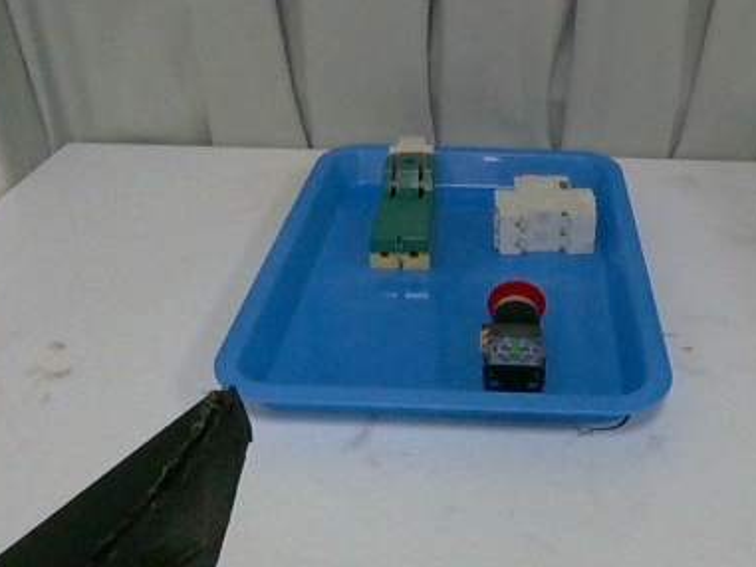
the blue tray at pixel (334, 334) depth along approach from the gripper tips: 0.346 metres
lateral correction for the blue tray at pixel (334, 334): Left
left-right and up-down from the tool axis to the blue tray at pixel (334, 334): Left 0.106 metres and down 0.253 metres
